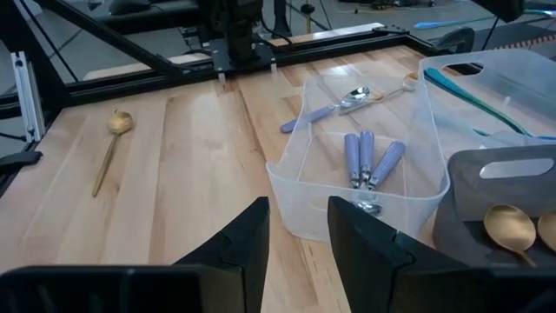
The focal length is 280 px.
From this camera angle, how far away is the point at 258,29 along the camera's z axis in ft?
1.939

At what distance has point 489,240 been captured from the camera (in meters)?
0.248

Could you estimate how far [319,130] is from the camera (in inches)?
15.87

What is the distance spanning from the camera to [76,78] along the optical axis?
1.983 feet

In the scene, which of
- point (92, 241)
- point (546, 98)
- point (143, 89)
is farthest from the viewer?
point (143, 89)

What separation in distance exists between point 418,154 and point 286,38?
46.6 centimetres

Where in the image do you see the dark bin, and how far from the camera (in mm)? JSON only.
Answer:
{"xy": [503, 169], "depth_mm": 236}

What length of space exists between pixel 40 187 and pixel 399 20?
3695 millimetres

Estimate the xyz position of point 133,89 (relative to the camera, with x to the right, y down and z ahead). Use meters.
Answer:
(-0.276, -0.131, 0.542)

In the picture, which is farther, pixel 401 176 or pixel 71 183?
pixel 71 183

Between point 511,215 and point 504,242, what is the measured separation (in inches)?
1.05

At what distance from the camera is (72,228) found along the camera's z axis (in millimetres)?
303

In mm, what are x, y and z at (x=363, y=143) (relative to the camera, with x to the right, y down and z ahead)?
(109, -17, 351)

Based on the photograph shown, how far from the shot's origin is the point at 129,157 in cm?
39.1

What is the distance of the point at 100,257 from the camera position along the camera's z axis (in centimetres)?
27.1

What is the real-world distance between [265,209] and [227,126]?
1.165ft

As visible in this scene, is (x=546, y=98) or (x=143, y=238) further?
(x=546, y=98)

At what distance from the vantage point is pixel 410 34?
618 millimetres
